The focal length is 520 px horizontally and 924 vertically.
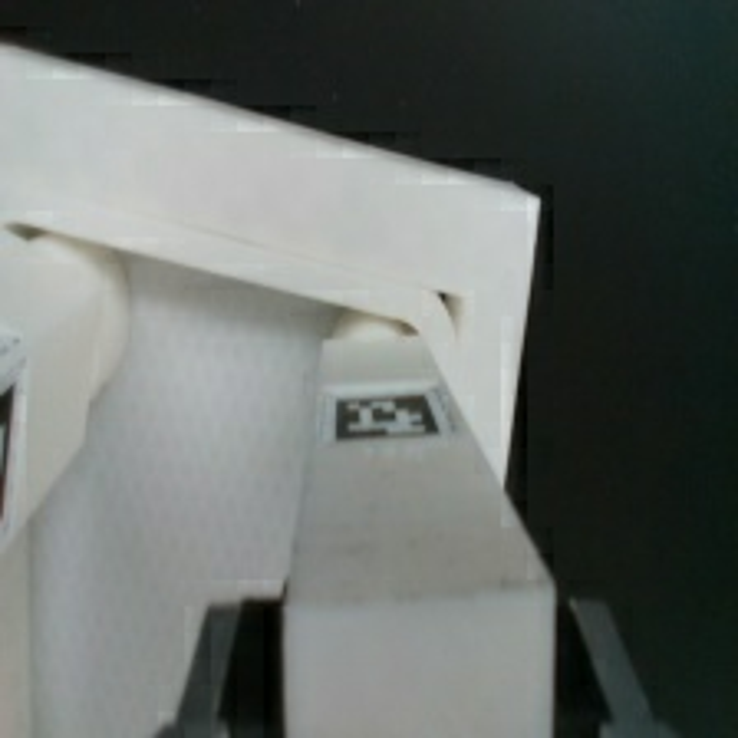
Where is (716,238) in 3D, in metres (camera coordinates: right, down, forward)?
(0.128, -0.026, 0.195)

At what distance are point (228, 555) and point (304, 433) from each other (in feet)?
0.135

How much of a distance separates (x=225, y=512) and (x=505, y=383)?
109mm

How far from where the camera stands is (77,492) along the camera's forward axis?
196 millimetres

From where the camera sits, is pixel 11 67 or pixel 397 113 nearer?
pixel 11 67

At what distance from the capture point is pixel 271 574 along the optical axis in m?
0.206

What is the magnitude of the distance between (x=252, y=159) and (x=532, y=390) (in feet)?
0.376

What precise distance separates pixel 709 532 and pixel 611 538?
1.62 inches

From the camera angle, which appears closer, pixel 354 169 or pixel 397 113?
pixel 354 169

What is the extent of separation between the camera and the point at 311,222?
0.524 ft

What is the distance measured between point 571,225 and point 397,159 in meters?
0.073

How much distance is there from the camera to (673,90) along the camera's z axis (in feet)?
0.610

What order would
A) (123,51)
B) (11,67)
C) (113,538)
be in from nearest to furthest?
(11,67) < (123,51) < (113,538)

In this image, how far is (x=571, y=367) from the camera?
20.0cm

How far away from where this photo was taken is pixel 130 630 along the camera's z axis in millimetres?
206

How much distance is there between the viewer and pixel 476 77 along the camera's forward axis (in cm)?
18.3

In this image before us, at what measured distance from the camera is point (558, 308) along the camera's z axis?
19.6cm

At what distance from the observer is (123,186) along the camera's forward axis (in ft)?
0.507

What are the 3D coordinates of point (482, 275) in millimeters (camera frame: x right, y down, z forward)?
(34, -16, 165)

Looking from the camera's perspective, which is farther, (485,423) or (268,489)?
(268,489)

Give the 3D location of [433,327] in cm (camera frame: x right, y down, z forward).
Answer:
(1.9, -0.6, 16.7)

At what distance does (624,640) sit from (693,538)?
3.6 cm

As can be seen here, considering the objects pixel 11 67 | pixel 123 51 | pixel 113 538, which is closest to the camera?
pixel 11 67
